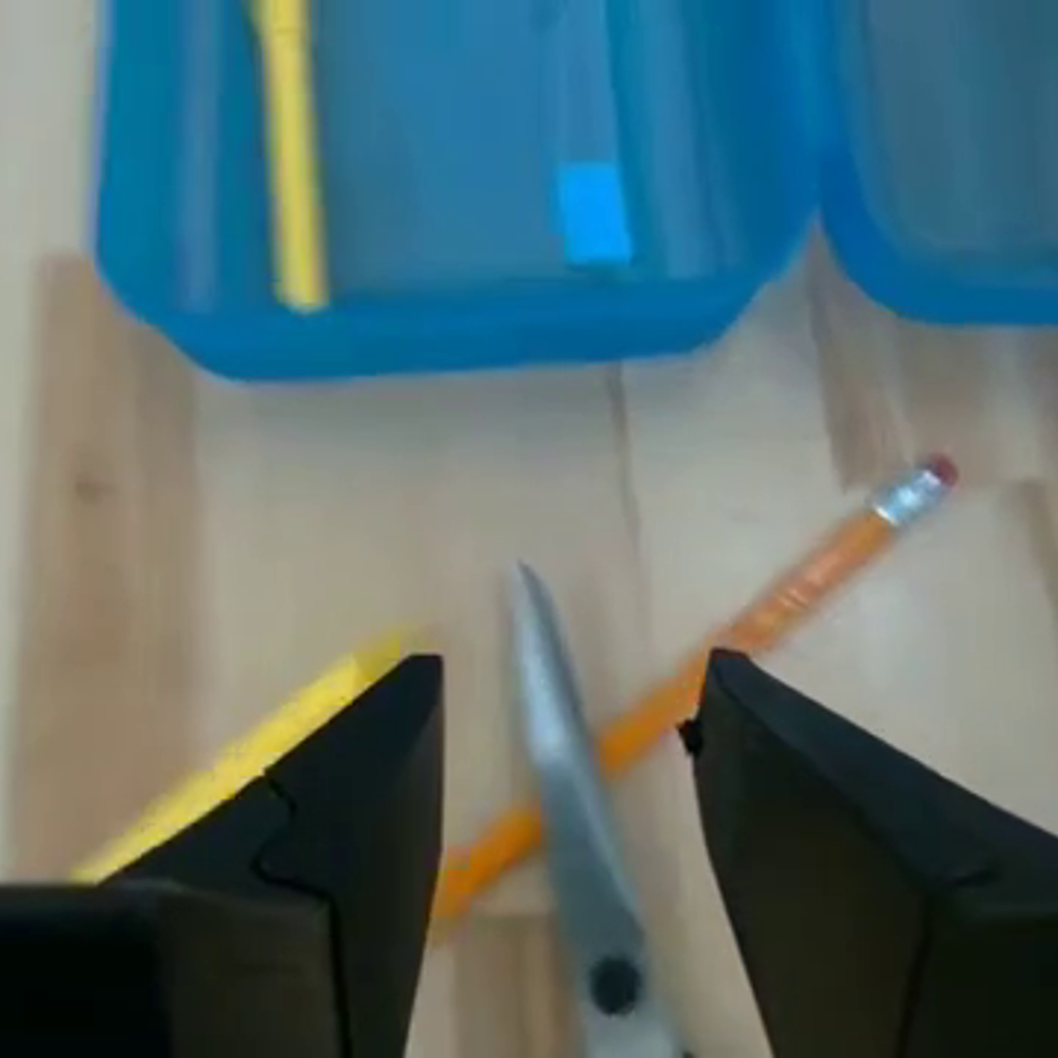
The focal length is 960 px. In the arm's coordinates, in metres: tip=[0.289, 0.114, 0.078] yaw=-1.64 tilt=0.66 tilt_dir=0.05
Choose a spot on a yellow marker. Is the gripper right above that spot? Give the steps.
Yellow marker: at (289, 148)
Spot straight below the gripper: (571, 748)
Offset right in the image: about -0.060 m
Offset up in the image: about 0.131 m
Image right, in the arm's axes = (cos(yaw), sin(yaw)) = (cos(-1.64), sin(-1.64)) = (-0.069, -0.998)
Image up, in the arm's axes = (-sin(yaw), cos(yaw)) = (0.998, -0.069)
Move = offset right * image right + offset up * image up = -0.060 * (-0.069, -0.998) + 0.131 * (0.998, -0.069) = (0.135, 0.051) m
New position = tip + move = (0.289, 0.114) + (0.135, 0.051) = (0.424, 0.165) m
Length of the move = sqrt(0.135^2 + 0.051^2) = 0.144 m
Lined up (within 0.02 m)? 0.144 >= 0.02, so no
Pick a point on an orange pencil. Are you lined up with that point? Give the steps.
Orange pencil: at (903, 501)
Spot straight below the gripper: (571, 748)
Offset right in the image: about 0.071 m
Offset up in the image: about 0.051 m
Image right, in the arm's axes = (cos(yaw), sin(yaw)) = (cos(-1.64), sin(-1.64)) = (-0.069, -0.998)
Image up, in the arm's axes = (-sin(yaw), cos(yaw)) = (0.998, -0.069)
Move = offset right * image right + offset up * image up = 0.071 * (-0.069, -0.998) + 0.051 * (0.998, -0.069) = (0.046, -0.074) m
New position = tip + move = (0.289, 0.114) + (0.046, -0.074) = (0.335, 0.040) m
Length of the move = sqrt(0.046^2 + (-0.074)^2) = 0.087 m
Lined up (within 0.02 m)? 0.087 >= 0.02, so no
